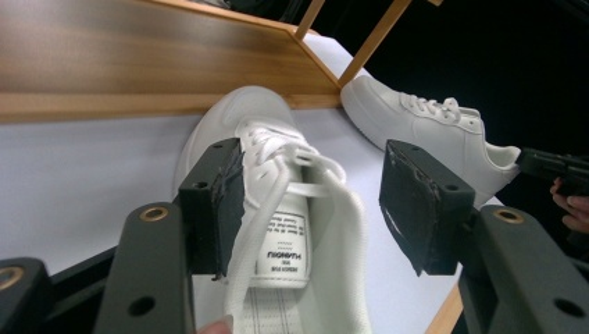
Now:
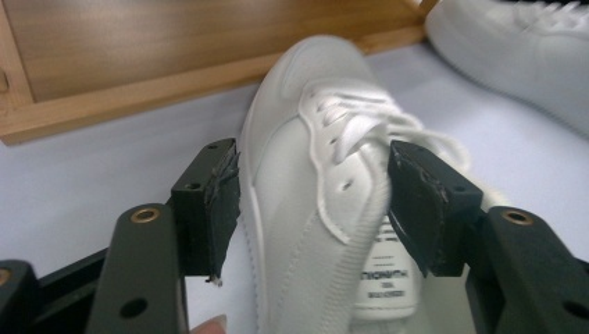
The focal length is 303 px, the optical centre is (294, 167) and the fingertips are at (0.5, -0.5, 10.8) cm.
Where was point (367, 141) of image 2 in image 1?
[280, 154]
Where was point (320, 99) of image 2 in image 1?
[251, 128]
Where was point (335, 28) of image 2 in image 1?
[270, 84]
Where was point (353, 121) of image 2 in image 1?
[271, 140]
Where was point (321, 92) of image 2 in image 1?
[253, 124]
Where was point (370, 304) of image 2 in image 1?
[272, 275]
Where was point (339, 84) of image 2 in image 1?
[268, 121]
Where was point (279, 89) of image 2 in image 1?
[221, 119]
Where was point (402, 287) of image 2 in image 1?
[296, 265]
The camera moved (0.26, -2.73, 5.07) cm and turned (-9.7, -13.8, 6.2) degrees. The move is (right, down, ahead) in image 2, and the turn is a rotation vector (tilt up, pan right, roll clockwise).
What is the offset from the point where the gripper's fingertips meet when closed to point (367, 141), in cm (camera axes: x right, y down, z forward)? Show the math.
Same point in image 1: (280, 154)
Lens distortion: small
With the camera's turn undone = (280, 154) rotated by (9.7, 13.8, -6.2) degrees = (350, 98)
Shift in y = 98 - 141 = -43 px
Pixels from centre = 98 - 167 = -69 px
Depth = (focal length × move down - pixels from centre × move ahead) / shift = (303 × (-2.73) - (-69) × 5.07) / (-43) = (-827.19 - (-349.83)) / (-43) = -477.36 / (-43) = 11.1 cm
Right of the camera = (x - centre x) × depth / focal length = (367 - 294) × 11.1 / 303 = 2.7 cm
Down from the camera = (y - centre y) × depth / focal length = (141 - 167) × 11.1 / 303 = -1.0 cm
From the fingertips = (right, down, depth) - fingertips = (2.7, -1.0, 11.1) - (0.5, -0.5, 10.8) = (2.2, -0.5, 0.3) cm
Would the fingertips close on that exact spot? maybe
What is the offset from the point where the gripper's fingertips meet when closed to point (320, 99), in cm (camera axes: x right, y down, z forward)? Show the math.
Same point in image 1: (251, 128)
Lens distortion: small
With the camera's turn undone = (251, 128) rotated by (9.7, 13.8, -6.2) degrees = (317, 76)
Shift in y = 76 - 99 = -23 px
Pixels from centre = 76 - 167 = -91 px
Depth = (focal length × move down - pixels from centre × move ahead) / shift = (303 × (-2.73) - (-91) × 5.07) / (-23) = (-827.19 - (-461.37)) / (-23) = -365.82 / (-23) = 15.9 cm
Right of the camera = (x - centre x) × depth / focal length = (320 - 294) × 15.9 / 303 = 1.4 cm
Down from the camera = (y - centre y) × depth / focal length = (99 - 167) × 15.9 / 303 = -3.6 cm
From the fingertips = (right, down, depth) - fingertips = (1.4, -3.6, 15.9) - (0.5, -0.5, 10.8) = (0.9, -3.1, 5.1) cm
Would the fingertips close on that exact spot? no
